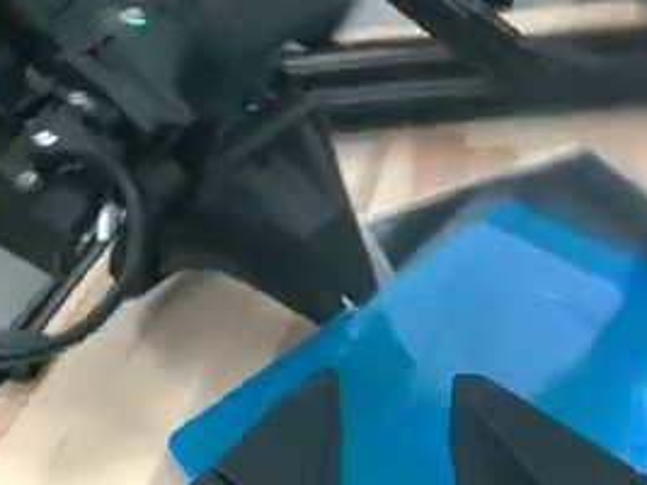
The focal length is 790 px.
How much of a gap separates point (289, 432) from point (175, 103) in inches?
8.38

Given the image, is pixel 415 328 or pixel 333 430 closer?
pixel 333 430

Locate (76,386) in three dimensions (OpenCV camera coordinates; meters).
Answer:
(-0.105, 0.062, 0.334)

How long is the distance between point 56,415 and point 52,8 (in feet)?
0.524

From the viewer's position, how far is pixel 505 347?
0.882 ft

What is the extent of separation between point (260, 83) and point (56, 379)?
0.535ft

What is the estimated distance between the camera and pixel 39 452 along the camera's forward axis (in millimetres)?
305

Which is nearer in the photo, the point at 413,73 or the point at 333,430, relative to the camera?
the point at 333,430

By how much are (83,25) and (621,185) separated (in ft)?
0.813

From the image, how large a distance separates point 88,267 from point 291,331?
5.40 inches

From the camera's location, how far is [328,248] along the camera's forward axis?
0.293m

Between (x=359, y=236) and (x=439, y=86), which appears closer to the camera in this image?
(x=359, y=236)

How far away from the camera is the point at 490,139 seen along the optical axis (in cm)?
43.9

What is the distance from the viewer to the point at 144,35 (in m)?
0.286

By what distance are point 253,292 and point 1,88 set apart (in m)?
0.137

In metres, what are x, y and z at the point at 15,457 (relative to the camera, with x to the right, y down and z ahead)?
(-0.121, 0.084, 0.306)

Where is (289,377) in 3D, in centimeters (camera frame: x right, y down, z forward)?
(-1.2, 4.9, 28.3)

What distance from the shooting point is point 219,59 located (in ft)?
0.797

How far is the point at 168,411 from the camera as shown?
310 mm

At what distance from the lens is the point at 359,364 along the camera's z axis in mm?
278

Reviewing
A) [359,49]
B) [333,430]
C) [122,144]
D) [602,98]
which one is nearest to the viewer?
[333,430]

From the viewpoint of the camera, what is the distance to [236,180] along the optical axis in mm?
286

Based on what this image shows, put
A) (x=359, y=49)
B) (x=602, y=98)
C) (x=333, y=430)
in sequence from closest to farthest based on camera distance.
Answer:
(x=333, y=430) → (x=602, y=98) → (x=359, y=49)
